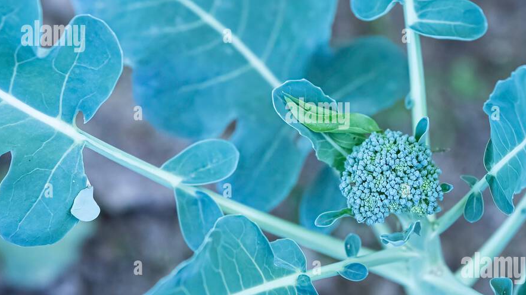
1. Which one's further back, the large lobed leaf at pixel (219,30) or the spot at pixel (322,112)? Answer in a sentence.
Given the large lobed leaf at pixel (219,30) and the spot at pixel (322,112), the farther one from the lens is the large lobed leaf at pixel (219,30).
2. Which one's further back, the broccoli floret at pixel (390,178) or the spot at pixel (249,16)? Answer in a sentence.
Given the broccoli floret at pixel (390,178) and the spot at pixel (249,16), the farther one from the lens is the spot at pixel (249,16).
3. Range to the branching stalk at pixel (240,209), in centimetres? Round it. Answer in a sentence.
Looking through the camera, the branching stalk at pixel (240,209) is about 39 cm away.
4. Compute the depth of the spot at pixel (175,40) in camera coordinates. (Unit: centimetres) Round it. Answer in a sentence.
The spot at pixel (175,40) is at a depth of 44 cm.
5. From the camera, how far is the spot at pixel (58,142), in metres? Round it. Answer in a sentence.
Looking through the camera, the spot at pixel (58,142) is about 0.38 m away.
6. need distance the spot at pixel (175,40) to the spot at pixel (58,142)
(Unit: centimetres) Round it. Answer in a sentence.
The estimated distance from the spot at pixel (58,142) to the spot at pixel (175,40) is 9 cm.
